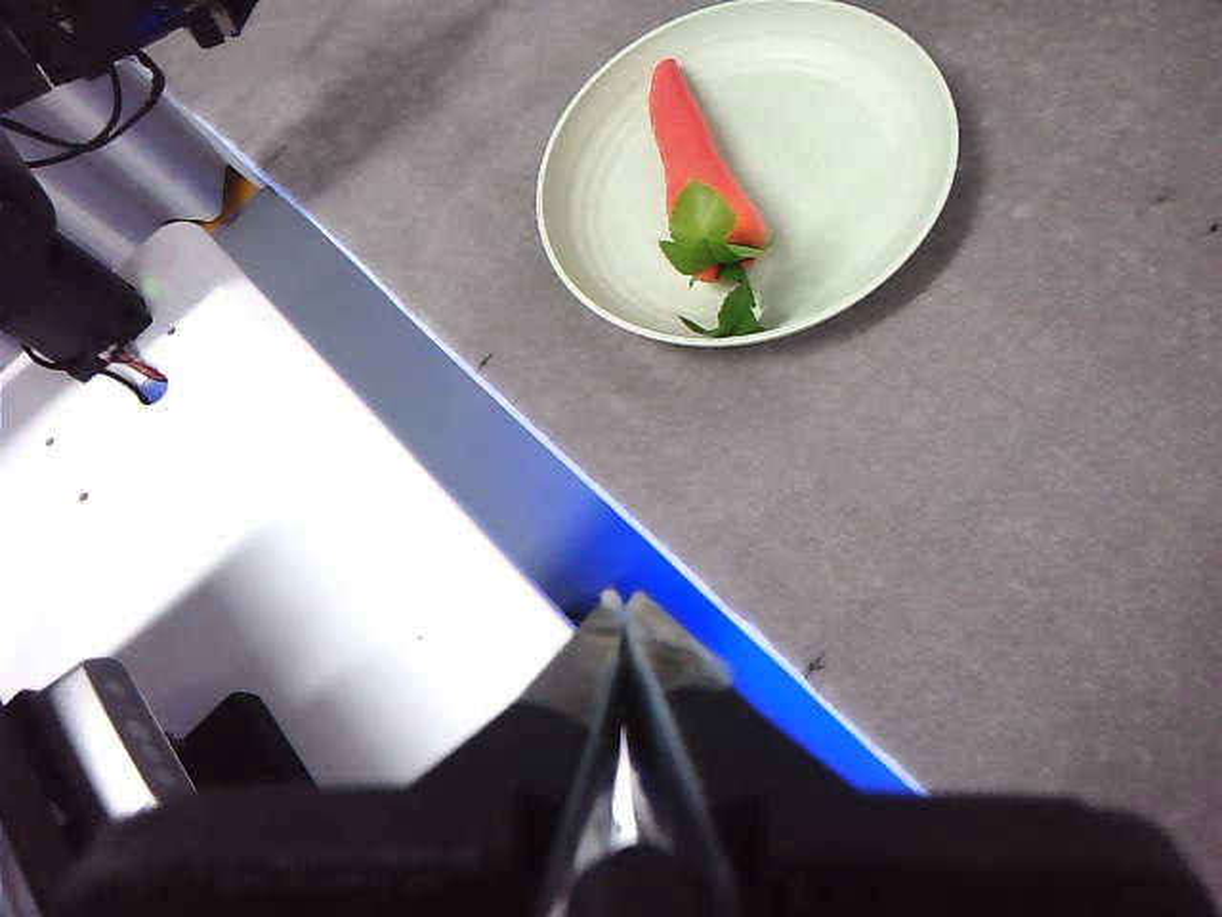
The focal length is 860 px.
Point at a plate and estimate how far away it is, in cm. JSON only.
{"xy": [841, 115], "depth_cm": 42.9}
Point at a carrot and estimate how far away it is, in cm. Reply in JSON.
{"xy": [692, 138], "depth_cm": 41.8}
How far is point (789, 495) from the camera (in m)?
0.368
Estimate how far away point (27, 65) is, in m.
0.390
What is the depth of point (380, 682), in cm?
38.2
